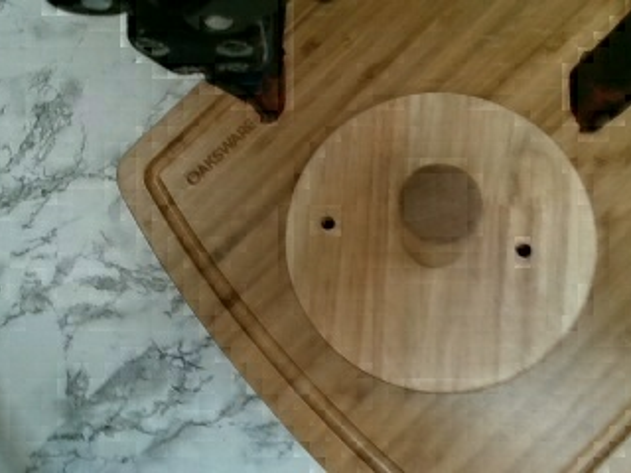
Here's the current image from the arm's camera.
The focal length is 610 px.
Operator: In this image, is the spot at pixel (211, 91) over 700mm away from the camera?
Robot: No
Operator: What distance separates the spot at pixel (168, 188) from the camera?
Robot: Approx. 337mm
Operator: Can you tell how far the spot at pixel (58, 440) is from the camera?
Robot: Approx. 340mm
